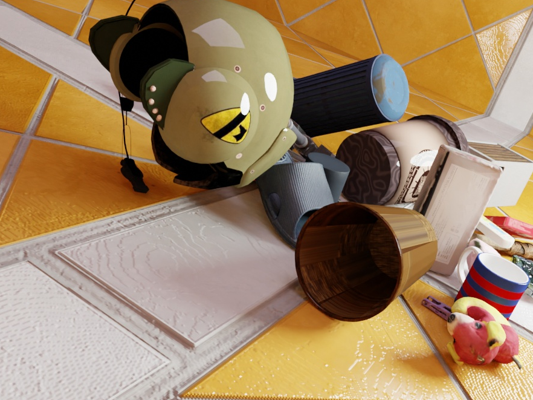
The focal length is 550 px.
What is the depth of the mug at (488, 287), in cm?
76.4
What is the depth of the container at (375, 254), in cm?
68.0
